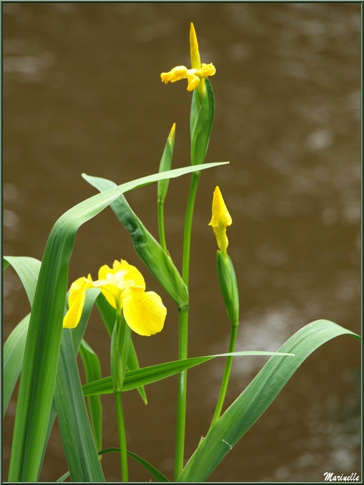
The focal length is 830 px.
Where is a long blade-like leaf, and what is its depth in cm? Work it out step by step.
Location: (52, 330)
Endpoints: (8, 479), (98, 195)
Apparent span = √((98 - 8)² + (479 - 195)²) = 298 px
True span ≈ 20.6 cm
Distance from the camera = focal length · true span / apparent span = 830 · 20.6 / 298 = 57.4 cm
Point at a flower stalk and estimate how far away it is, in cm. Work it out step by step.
Location: (224, 285)
Endpoints: (214, 423), (216, 186)
Apparent span = √((216 - 214)² + (423 - 186)²) = 237 px
True span ≈ 18.9 cm
Distance from the camera = focal length · true span / apparent span = 830 · 18.9 / 237 = 66.2 cm
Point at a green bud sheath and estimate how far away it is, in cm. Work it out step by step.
Location: (201, 122)
Endpoints: (195, 164), (206, 79)
Apparent span = √((206 - 195)² + (164 - 79)²) = 86 px
True span ≈ 6.9 cm
Distance from the camera = focal length · true span / apparent span = 830 · 6.9 / 86 = 66.6 cm
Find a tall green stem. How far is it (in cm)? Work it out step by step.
Location: (184, 334)
Endpoints: (177, 477), (196, 172)
Apparent span = √((196 - 177)² + (477 - 172)²) = 306 px
True span ≈ 24.6 cm
Distance from the camera = focal length · true span / apparent span = 830 · 24.6 / 306 = 66.7 cm
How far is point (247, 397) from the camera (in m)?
0.636
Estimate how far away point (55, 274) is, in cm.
56.4
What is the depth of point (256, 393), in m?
0.635
